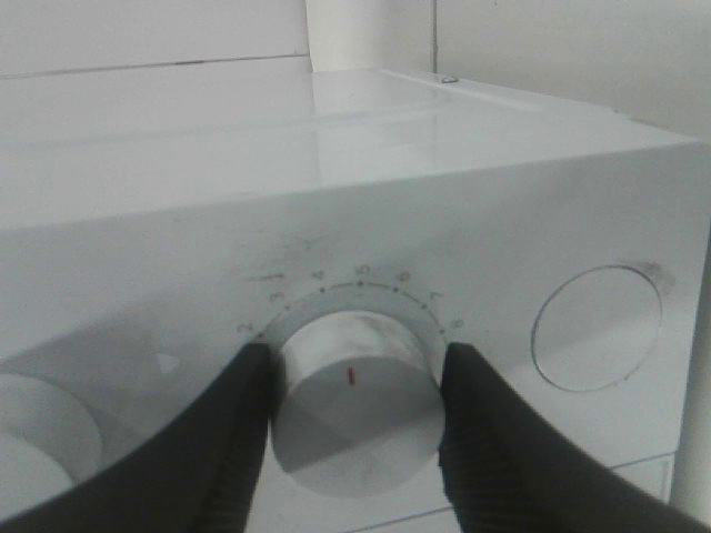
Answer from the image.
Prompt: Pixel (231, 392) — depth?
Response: around 9.4 cm

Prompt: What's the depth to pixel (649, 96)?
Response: around 17.3 cm

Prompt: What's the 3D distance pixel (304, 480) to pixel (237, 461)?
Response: around 2.9 cm

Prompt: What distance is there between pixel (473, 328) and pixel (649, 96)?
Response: around 10.1 cm

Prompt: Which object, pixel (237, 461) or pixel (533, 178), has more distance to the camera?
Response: pixel (533, 178)

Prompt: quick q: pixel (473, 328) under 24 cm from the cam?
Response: yep

